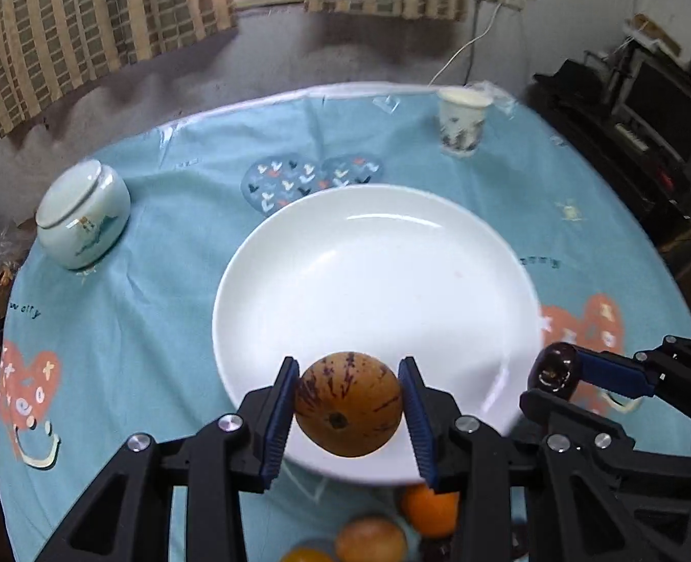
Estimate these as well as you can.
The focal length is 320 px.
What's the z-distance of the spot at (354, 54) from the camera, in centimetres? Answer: The camera is 79.4cm from the spot at (354, 54).
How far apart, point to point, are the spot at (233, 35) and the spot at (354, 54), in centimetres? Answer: 37.7cm
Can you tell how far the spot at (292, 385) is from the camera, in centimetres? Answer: Depth: 10.4cm.
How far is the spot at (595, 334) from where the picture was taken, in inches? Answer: 9.3in, roughly.
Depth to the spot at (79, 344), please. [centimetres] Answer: Its depth is about 22.7cm.
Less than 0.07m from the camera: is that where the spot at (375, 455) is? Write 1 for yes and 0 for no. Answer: 0
